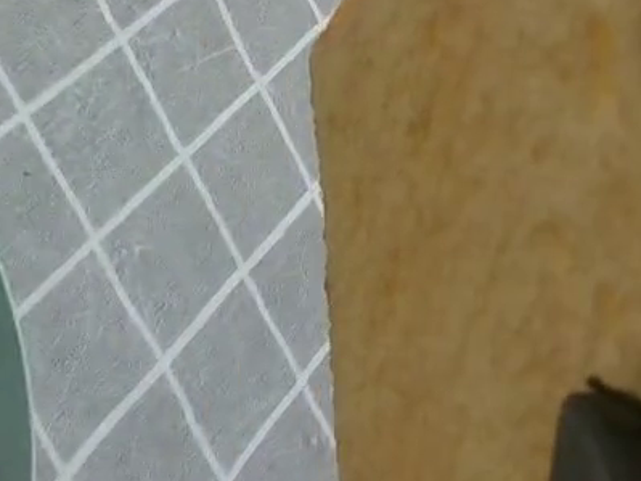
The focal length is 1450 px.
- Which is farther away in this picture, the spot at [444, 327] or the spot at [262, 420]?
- The spot at [262, 420].
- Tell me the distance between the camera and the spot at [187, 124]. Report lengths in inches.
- Approx. 18.0in.
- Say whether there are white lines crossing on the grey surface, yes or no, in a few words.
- Yes, there are.
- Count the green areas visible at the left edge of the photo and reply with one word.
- One
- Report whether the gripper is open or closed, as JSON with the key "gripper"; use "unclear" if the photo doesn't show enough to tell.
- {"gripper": "unclear"}
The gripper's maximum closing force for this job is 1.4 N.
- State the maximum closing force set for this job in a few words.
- 1.4 N
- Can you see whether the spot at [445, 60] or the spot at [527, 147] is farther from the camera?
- The spot at [445, 60].
